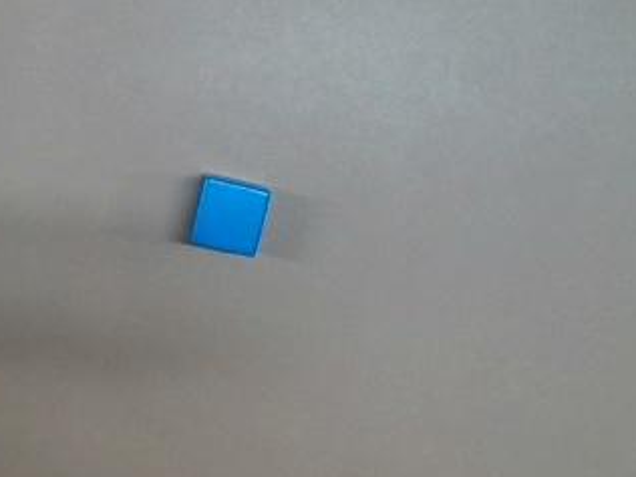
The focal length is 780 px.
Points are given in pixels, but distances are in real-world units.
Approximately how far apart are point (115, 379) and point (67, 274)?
3.74 inches

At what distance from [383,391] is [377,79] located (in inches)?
9.79

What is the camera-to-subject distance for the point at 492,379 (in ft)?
2.155

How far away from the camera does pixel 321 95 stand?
1.986 feet

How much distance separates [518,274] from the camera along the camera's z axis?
0.646 m

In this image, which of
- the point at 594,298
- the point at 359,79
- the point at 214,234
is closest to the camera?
the point at 214,234

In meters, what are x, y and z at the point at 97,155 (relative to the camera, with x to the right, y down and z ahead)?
(-0.171, -0.064, 0.590)

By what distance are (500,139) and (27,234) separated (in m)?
0.375

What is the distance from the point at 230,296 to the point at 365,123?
0.559 ft

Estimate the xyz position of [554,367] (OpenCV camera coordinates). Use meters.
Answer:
(0.189, 0.105, 0.661)

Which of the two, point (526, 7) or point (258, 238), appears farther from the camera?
point (526, 7)

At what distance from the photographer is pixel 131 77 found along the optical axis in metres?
0.585

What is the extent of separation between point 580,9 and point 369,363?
12.27 inches

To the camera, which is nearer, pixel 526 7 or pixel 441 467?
pixel 526 7

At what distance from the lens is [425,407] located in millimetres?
654

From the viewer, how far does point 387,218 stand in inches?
24.64

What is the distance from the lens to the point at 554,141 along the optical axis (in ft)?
2.075

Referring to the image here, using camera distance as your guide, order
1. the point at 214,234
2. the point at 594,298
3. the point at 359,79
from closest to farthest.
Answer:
the point at 214,234 < the point at 359,79 < the point at 594,298

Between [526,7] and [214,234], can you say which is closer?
[214,234]

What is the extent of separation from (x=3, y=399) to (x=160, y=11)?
33.6 centimetres

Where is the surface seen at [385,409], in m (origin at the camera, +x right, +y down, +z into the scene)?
(0.054, 0.141, 0.650)

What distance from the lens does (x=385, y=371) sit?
645 millimetres

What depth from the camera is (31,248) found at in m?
0.594
